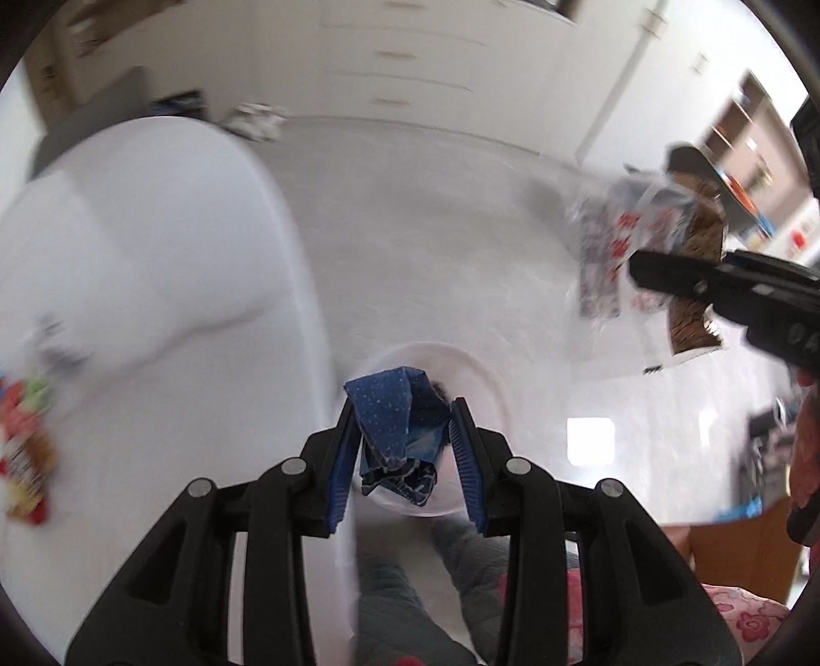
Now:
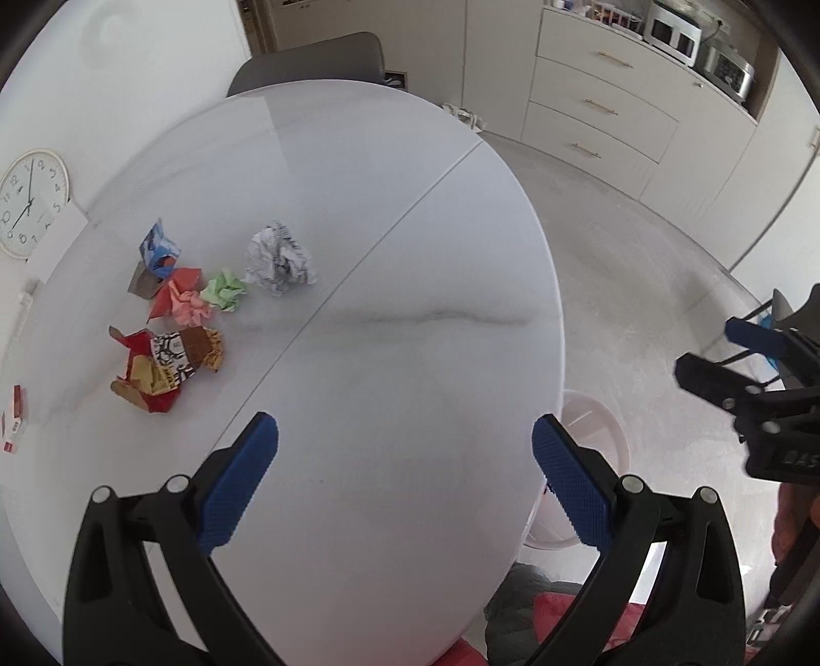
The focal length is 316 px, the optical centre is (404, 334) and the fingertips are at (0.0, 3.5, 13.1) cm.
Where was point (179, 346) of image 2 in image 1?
[24, 459]
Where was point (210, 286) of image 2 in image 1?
[26, 395]
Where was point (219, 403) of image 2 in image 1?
[81, 495]
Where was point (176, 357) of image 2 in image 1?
[25, 470]
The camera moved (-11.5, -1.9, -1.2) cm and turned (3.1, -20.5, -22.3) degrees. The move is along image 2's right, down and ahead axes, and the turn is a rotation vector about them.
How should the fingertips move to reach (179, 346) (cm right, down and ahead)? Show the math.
Match in image 1: (24, 459)
Lens distortion: too large to triangulate
Depth by eye: about 21.8 cm
Right of the camera: about -19.1 cm
Down from the camera: about 1.1 cm
Offset = (right, down, depth) - fingertips = (-19.1, 1.1, 21.8) - (0.0, 3.5, 13.1) = (-19.1, -2.4, 8.7) cm
Between the fingers? no
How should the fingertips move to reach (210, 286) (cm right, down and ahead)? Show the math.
Match in image 1: (26, 395)
Lens distortion: too large to triangulate
Depth by eye: about 25.4 cm
Right of the camera: about -18.3 cm
Down from the camera: about -4.5 cm
Offset = (right, down, depth) - fingertips = (-18.3, -4.5, 25.4) - (0.0, 3.5, 13.1) = (-18.3, -8.0, 12.3) cm
Between the fingers? no
